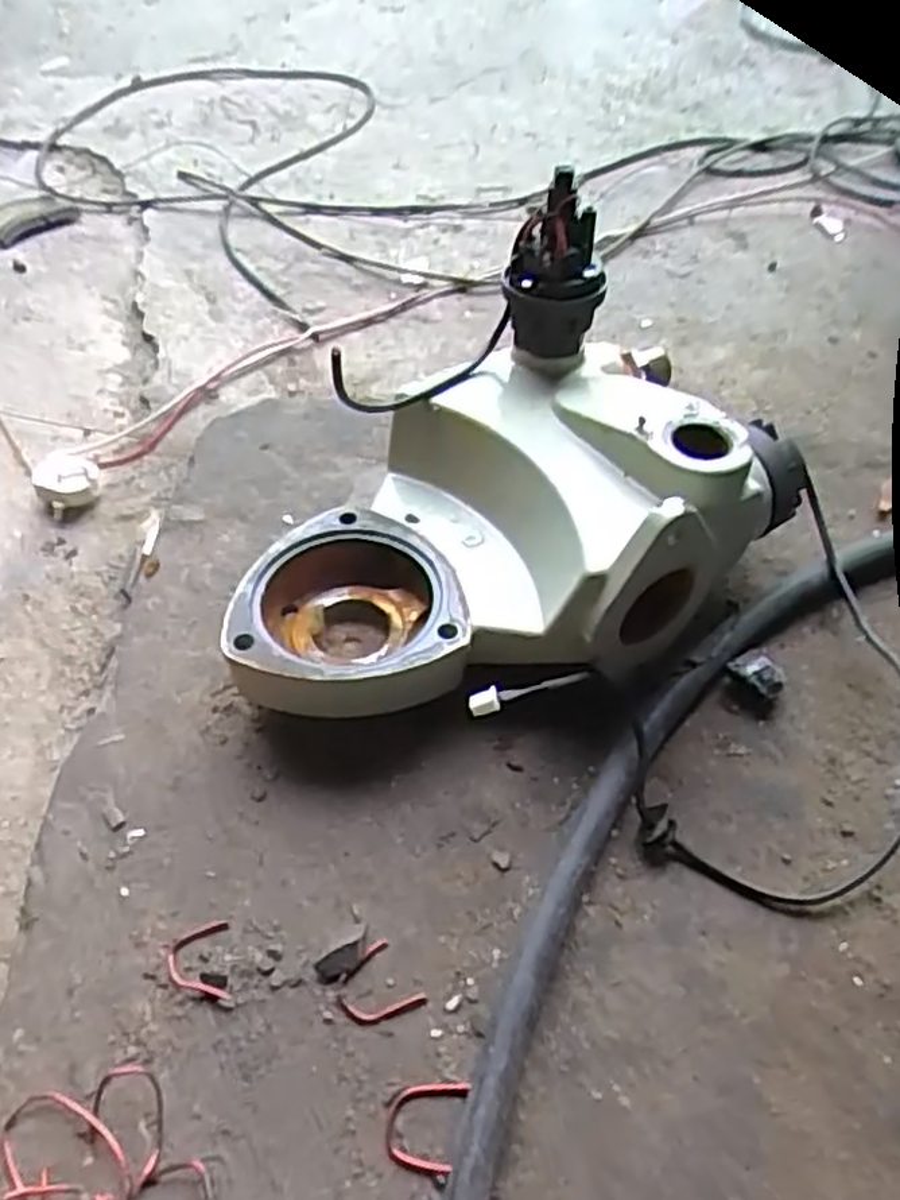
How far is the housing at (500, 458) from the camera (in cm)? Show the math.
Edges: (245, 699), (666, 351)
Physical size ≈ 19.0 cm
Size in pixels = √((666 - 245)² + (699 - 351)²) = 546 px
Focal length ≈ 890 px
Distance from the camera = focal length · physical size / size in pixels = 890 · 19.0 / 546 = 31.0 cm
